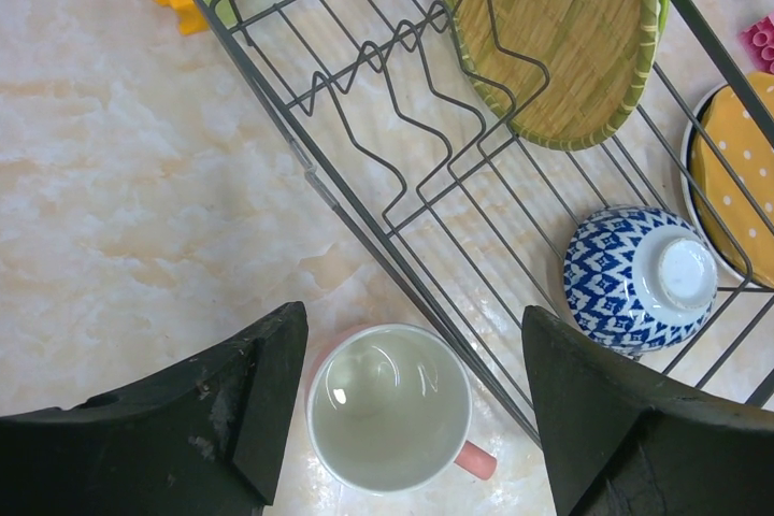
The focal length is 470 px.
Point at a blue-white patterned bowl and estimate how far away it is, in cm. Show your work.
Location: (639, 260)
Edges: (640, 208), (640, 352)
Span in the image = 352 - 208 = 144 px
Actual span ≈ 10.2 cm
Depth = focal length · actual span / span in the image = 470 · 10.2 / 144 = 33.3 cm
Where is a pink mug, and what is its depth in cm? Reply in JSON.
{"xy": [388, 407], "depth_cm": 31.5}
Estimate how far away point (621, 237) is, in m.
0.321
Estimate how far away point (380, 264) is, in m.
0.335
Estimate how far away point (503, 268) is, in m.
0.359
